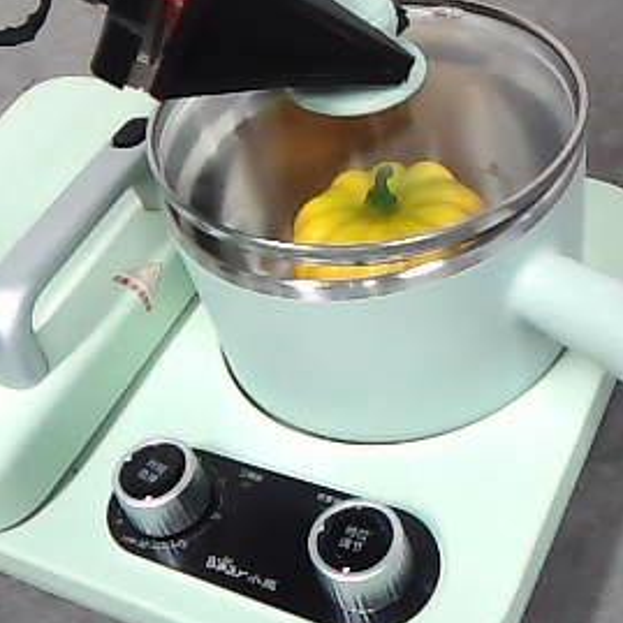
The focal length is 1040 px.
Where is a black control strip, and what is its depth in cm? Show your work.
Pixel: (248, 543)
Endpoints: (255, 600), (292, 478)
Size in the image = sqrt((292 - 255)^2 + (600 - 478)^2) = 127 px
Actual size ≈ 4.9 cm
Depth = focal length * actual size / size in the image = 1040 * 4.9 / 127 = 40.1 cm
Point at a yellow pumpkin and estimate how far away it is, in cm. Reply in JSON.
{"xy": [383, 202], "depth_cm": 40.4}
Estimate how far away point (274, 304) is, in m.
0.352
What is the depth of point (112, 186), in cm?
43.3
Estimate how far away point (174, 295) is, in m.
0.462
